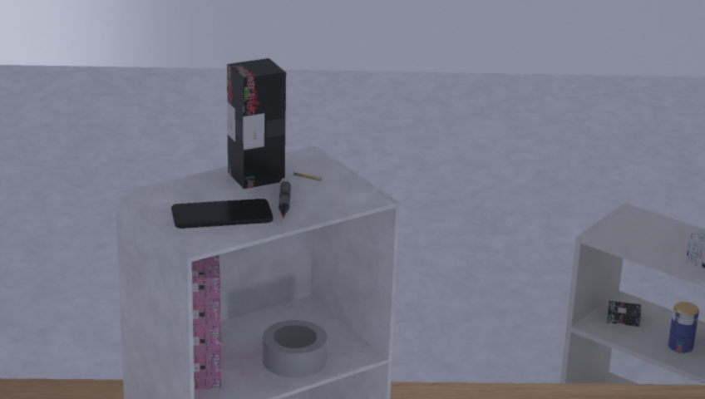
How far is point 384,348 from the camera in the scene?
262.6 cm

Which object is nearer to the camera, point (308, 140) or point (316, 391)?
point (316, 391)

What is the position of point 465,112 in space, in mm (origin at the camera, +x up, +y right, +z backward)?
(389, 508, -6729)

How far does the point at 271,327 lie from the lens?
2.613m

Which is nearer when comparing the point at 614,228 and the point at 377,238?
the point at 377,238

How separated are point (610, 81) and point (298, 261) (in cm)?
461.2

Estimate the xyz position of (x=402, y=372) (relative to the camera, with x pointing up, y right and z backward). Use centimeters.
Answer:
(-55.3, 16.0, -479.1)

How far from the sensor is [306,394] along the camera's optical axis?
9.544 ft

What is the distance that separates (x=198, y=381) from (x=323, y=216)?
0.358m

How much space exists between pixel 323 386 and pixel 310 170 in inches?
18.99

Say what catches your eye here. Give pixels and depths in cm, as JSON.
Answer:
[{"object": "box", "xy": [256, 122], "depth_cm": 247.6}, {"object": "marker", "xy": [284, 196], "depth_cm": 245.8}]

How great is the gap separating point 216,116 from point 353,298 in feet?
13.130

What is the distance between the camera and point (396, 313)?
512.2 cm

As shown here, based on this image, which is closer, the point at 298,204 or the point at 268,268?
the point at 298,204

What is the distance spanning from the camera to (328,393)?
9.323 ft

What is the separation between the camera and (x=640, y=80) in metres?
7.152

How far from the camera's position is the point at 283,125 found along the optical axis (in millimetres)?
2502

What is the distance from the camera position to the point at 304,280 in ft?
9.161
